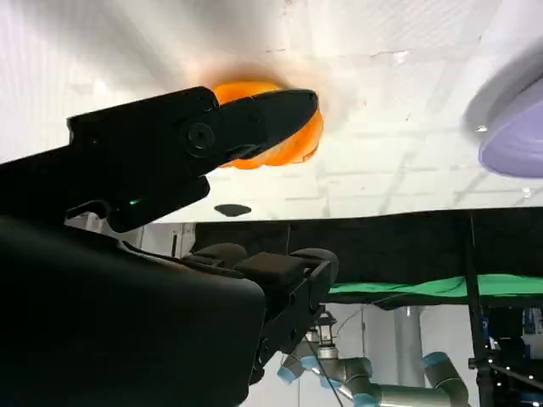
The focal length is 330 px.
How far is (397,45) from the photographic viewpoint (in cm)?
18.1

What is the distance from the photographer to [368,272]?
0.85m

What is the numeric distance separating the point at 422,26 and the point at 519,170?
0.18 m

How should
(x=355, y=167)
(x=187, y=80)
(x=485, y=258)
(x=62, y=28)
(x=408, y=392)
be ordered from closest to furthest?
1. (x=62, y=28)
2. (x=187, y=80)
3. (x=355, y=167)
4. (x=485, y=258)
5. (x=408, y=392)

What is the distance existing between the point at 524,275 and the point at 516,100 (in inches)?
27.93

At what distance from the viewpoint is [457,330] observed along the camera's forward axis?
4.650ft

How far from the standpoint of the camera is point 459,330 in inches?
55.65

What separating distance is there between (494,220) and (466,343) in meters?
0.86

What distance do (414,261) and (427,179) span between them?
50.6 cm

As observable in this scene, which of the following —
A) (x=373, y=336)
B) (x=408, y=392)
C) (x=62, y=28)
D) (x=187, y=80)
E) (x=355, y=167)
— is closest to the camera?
(x=62, y=28)

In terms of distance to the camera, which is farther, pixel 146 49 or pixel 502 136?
pixel 502 136

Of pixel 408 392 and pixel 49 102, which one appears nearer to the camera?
pixel 49 102

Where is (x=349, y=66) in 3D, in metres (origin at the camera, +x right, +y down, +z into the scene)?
(0.047, -0.084, 0.199)

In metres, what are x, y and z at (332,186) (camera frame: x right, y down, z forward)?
(0.075, -0.024, 0.416)

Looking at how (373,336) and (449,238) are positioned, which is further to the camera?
(373,336)

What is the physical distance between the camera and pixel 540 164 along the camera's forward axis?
270 mm

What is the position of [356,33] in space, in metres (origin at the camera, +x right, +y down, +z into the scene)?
(0.044, -0.091, 0.173)

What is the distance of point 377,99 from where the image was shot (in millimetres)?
233

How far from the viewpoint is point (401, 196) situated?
1.476 feet

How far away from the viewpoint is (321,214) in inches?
21.27

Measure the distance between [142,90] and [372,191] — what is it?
30.7 centimetres

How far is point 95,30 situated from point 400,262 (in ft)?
2.69

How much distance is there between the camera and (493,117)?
9.81 inches
